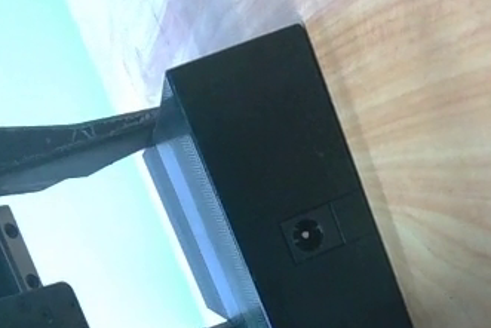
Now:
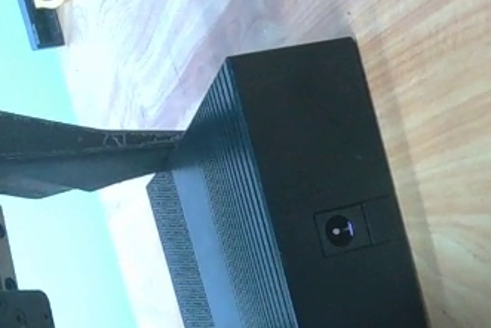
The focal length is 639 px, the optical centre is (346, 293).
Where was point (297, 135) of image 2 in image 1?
[246, 127]
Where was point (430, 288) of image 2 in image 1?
[401, 274]
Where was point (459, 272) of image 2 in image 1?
[418, 261]
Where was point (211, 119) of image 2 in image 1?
[172, 114]
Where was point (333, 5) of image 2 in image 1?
out of view
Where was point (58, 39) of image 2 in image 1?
out of view
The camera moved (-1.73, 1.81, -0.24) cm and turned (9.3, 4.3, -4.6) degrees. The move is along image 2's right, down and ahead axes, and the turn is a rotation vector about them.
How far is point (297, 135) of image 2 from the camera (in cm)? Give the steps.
Match in image 1: (246, 127)
Lens distortion: small
With the camera's turn undone = (246, 127) rotated by (-9.3, -4.3, 4.6) degrees = (209, 223)
Disparity in x = 209 - 297 = -88 px
Pixels from centre = 209 - 346 = -137 px
Depth = (focal length × move right - pixels from centre × move ahead) / disparity = (639 × (-1.73) - (-137) × (-0.24)) / (-88) = (-1105.47 - 32.88) / (-88) = -1138.35 / (-88) = 12.9 cm
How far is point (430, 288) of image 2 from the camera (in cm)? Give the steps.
Match in image 1: (401, 274)
Lens distortion: small
With the camera's turn undone = (401, 274) rotated by (-9.3, -4.3, 4.6) degrees = (350, 381)
Disparity in y = 381 - 288 = 93 px
Pixels from centre = 381 - 293 = 88 px
Depth = (focal length × move down - pixels from centre × move ahead) / disparity = (639 × 1.81 - 88 × (-0.24)) / 93 = (1156.59 - (-21.12)) / 93 = 1177.71 / 93 = 12.7 cm
